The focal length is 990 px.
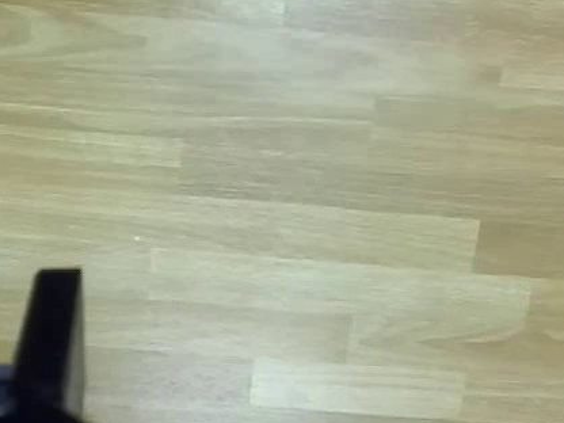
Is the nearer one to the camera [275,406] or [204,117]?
[204,117]

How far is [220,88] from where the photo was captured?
1.434ft

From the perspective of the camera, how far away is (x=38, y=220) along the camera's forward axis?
44.6cm

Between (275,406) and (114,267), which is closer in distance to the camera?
(114,267)

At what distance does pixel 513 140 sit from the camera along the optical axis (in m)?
0.463

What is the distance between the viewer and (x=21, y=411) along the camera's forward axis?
0.368 ft

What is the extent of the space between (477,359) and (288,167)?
0.139 metres

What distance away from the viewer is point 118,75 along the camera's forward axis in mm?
428

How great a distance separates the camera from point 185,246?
1.510ft

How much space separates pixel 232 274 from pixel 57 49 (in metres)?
0.133

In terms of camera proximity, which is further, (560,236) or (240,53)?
(560,236)

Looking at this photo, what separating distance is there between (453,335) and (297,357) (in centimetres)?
7.6

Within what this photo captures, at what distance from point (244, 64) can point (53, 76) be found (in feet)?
0.275

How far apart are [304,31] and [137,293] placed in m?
0.144

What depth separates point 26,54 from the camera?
16.54 inches

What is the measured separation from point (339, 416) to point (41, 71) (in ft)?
0.738

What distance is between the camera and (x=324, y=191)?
1.510 ft

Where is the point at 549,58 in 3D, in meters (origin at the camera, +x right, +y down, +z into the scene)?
(0.117, -0.068, 0.452)

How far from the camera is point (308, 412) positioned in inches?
19.70

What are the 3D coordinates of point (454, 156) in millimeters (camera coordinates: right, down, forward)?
(77, -25, 462)

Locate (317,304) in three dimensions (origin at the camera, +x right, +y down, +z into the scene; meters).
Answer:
(0.016, 0.044, 0.480)
